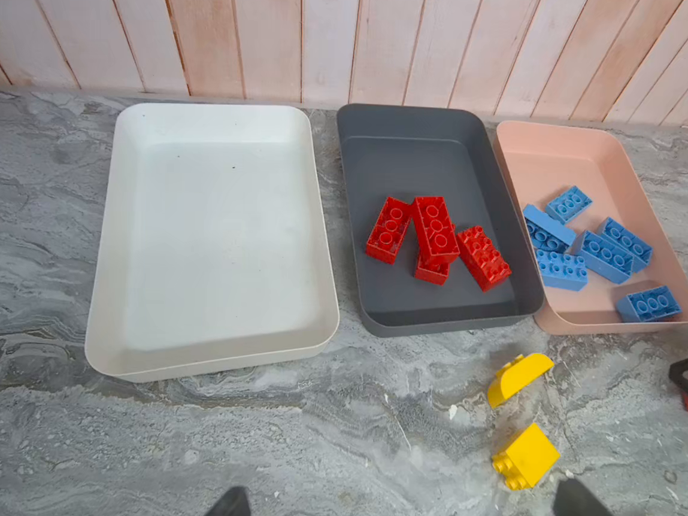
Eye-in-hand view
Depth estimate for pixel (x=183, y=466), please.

About 32.1 cm from the camera.

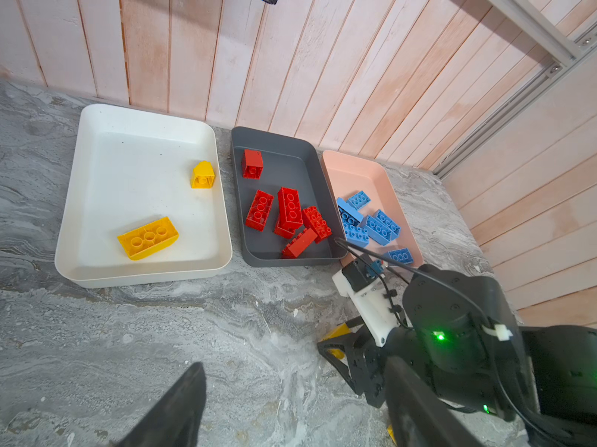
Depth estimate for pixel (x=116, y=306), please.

About 29.4 cm from the camera.

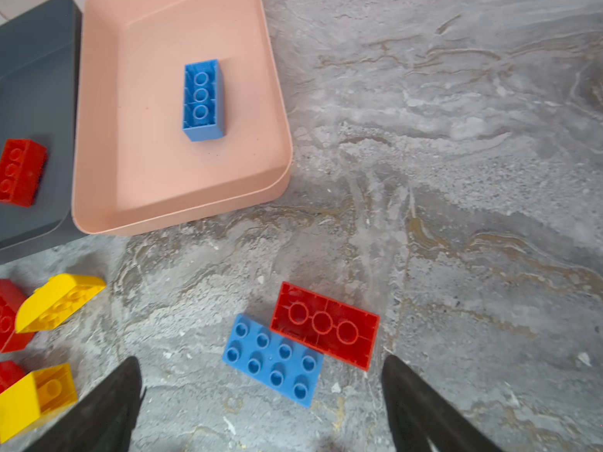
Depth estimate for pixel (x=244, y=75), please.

About 24.5 cm from the camera.

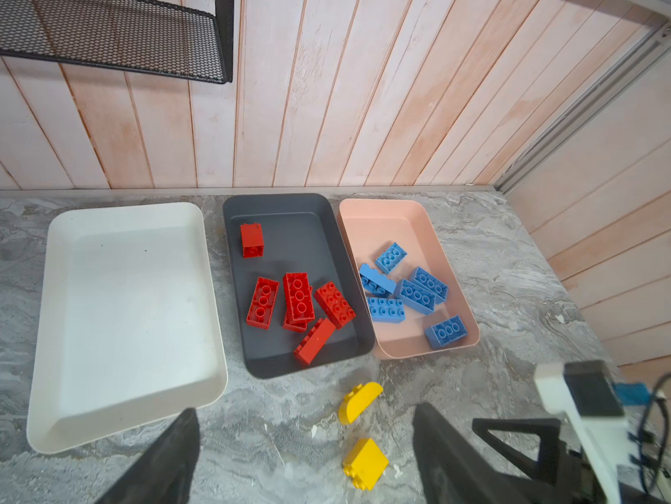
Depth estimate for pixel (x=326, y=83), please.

About 44.0 cm from the camera.

